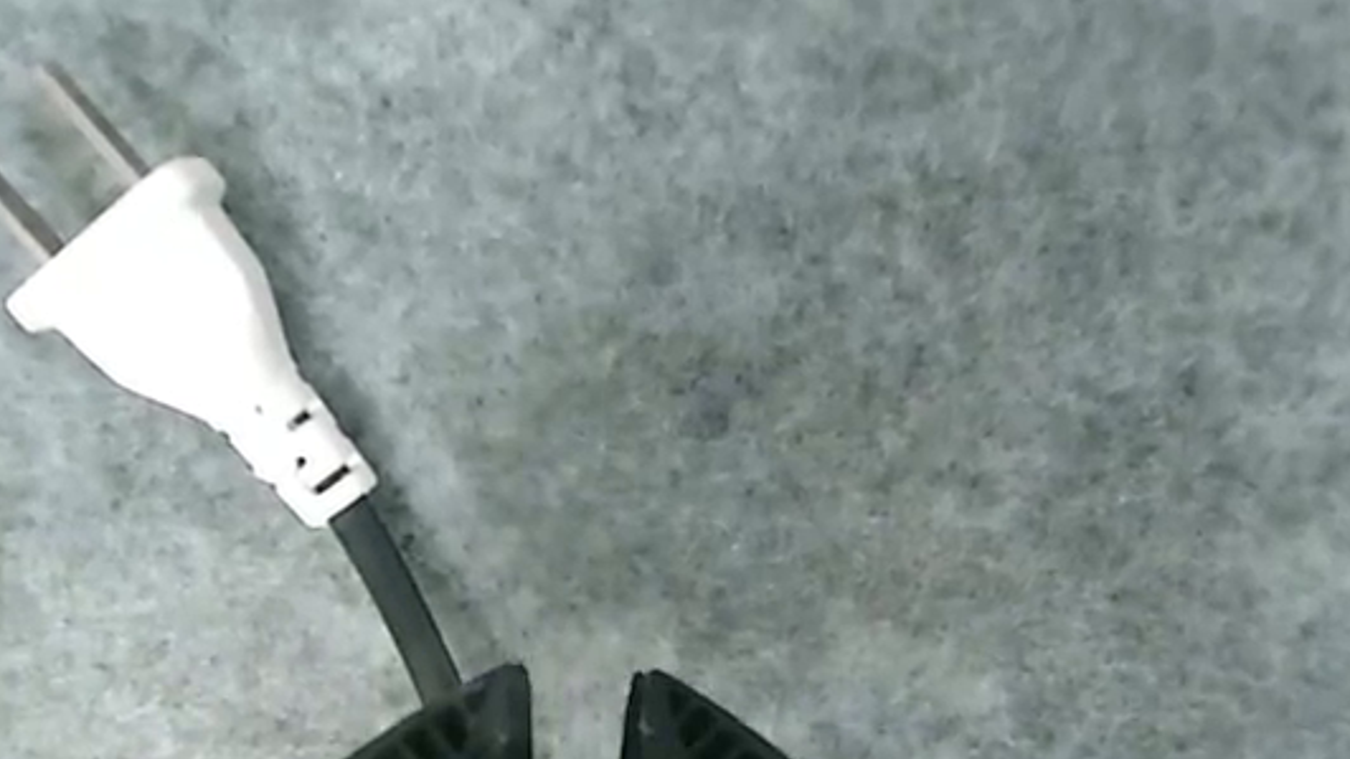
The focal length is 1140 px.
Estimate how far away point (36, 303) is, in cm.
11.7
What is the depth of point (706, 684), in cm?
13.7
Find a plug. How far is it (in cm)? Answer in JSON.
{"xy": [156, 293], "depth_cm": 11.9}
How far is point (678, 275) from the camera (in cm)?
12.8
